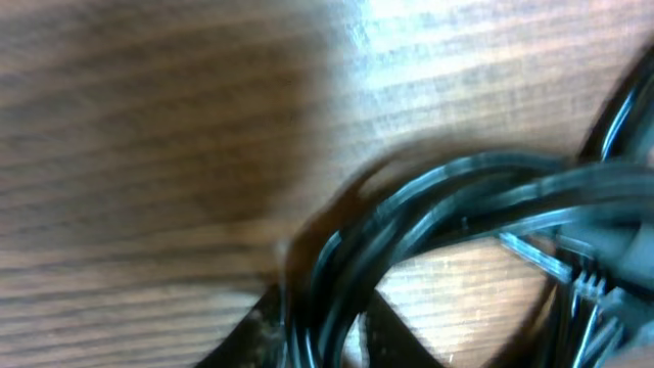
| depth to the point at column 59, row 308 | 3.6in |
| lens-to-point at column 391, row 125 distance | 3.4in |
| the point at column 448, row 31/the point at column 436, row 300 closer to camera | the point at column 448, row 31 |
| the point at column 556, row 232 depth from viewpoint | 4.1in |
